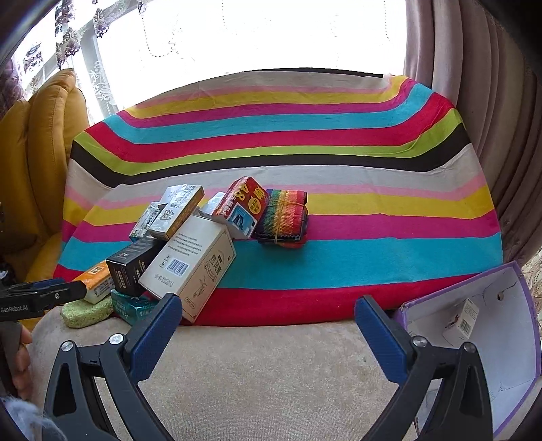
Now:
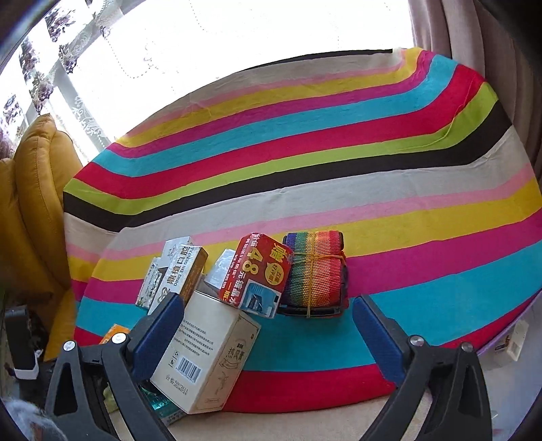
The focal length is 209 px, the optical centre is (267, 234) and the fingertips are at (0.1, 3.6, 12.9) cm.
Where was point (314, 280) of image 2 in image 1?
[282, 216]
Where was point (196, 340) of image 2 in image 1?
[188, 245]
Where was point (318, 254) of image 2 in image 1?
[287, 201]
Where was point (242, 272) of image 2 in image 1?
[233, 196]
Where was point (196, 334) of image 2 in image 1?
[188, 242]
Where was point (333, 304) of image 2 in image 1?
[295, 234]
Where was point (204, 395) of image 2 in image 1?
[186, 291]
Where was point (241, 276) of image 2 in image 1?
[232, 199]
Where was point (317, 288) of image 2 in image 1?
[284, 222]
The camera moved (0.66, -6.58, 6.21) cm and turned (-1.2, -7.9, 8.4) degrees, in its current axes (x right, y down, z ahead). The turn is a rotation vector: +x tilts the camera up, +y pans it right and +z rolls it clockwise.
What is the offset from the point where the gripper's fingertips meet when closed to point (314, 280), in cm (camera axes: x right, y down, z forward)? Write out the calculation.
Same point in image 1: (282, 216)
Lens distortion: small
With the camera's turn undone = (282, 216) rotated by (1.2, 7.9, -8.4) degrees = (308, 207)
Parallax in y = 207 - 280 = -73 px
Pixels from centre = 207 - 234 = -27 px
Depth = (focal length * move down - pixels from centre * move ahead) / parallax = (209 * (-6.58) - (-27) * 6.21) / (-73) = (-1375.22 - (-167.67)) / (-73) = -1207.55 / (-73) = 16.5 cm
Right of the camera ~ 3.9 cm
Down from the camera ~ 3.7 cm
Offset = (right, down, depth) - fingertips = (3.9, 3.7, 16.5) - (0.1, 3.6, 12.9) = (3.8, 0.1, 3.6) cm
Is that point where the fingertips would close? no
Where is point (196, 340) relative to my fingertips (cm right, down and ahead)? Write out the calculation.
Same point in image 1: (188, 245)
Lens distortion: too large to triangulate
Depth ~ 14.0 cm
Right of the camera ~ -5.4 cm
Down from the camera ~ 8.2 cm
Offset = (right, down, depth) - fingertips = (-5.4, 8.2, 14.0) - (0.1, 3.6, 12.9) = (-5.5, 4.6, 1.1) cm
Is that point where the fingertips would close? no
